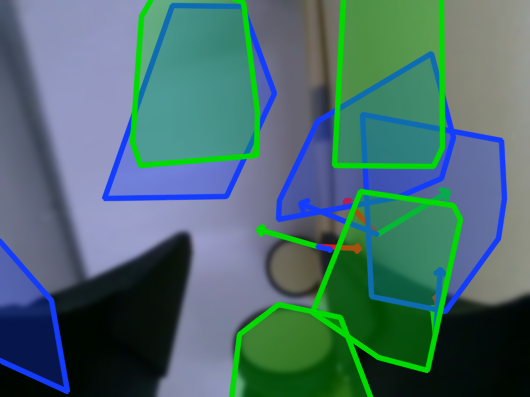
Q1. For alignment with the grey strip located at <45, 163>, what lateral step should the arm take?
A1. I'd say 268 mm left.

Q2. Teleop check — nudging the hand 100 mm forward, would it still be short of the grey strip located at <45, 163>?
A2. Yes.

